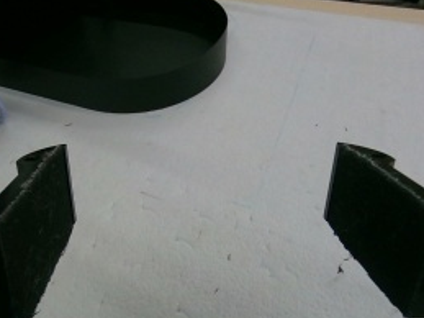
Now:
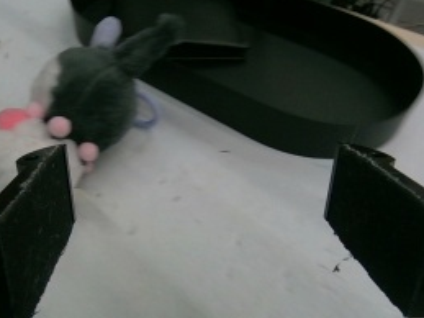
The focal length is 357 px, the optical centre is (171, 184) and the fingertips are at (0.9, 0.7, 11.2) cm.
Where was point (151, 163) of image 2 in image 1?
[4, 149]
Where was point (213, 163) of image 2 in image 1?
[58, 136]
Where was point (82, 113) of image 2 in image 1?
out of view
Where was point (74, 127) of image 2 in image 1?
out of view
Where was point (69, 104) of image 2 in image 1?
out of view
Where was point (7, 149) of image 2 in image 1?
out of view
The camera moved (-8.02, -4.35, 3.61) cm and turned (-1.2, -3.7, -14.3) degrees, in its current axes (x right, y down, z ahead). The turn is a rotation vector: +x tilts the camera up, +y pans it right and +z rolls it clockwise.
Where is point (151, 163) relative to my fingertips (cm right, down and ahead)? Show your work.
In image 1: (4, 149)
Lens distortion: small
Corrected for the turn = (4, 149) rotated by (1.2, 3.7, 14.3) degrees = (45, 106)
Shift in x = 45 - 151 = -106 px
Pixels from centre = 45 - 171 = -126 px
Depth = (focal length × move right - pixels from centre × move ahead) / shift = (357 × (-8.02) - (-126) × 3.61) / (-106) = (-2863.14 - (-454.86)) / (-106) = -2408.28 / (-106) = 22.7 cm
Right of the camera = (x - centre x) × depth / focal length = (151 - 171) × 22.7 / 357 = -1.3 cm
Down from the camera = (y - centre y) × depth / focal length = (163 - 184) × 22.7 / 357 = -1.3 cm
Offset = (right, down, depth) - fingertips = (-1.3, -1.3, 22.7) - (0.9, 0.7, 11.2) = (-2.2, -2.0, 11.5) cm
Between the fingers? no
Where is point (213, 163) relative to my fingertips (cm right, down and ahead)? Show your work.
In image 1: (58, 136)
Lens distortion: small
Corrected for the turn = (58, 136) rotated by (1.2, 3.7, 14.3) degrees = (98, 106)
Shift in x = 98 - 213 = -115 px
Pixels from centre = 98 - 171 = -73 px
Depth = (focal length × move right - pixels from centre × move ahead) / shift = (357 × (-8.02) - (-73) × 3.61) / (-115) = (-2863.14 - (-263.53)) / (-115) = -2599.61 / (-115) = 22.6 cm
Right of the camera = (x - centre x) × depth / focal length = (213 - 171) × 22.6 / 357 = 2.7 cm
Down from the camera = (y - centre y) × depth / focal length = (163 - 184) × 22.6 / 357 = -1.3 cm
Offset = (right, down, depth) - fingertips = (2.7, -1.3, 22.6) - (0.9, 0.7, 11.2) = (1.8, -2.0, 11.4) cm
Between the fingers? no
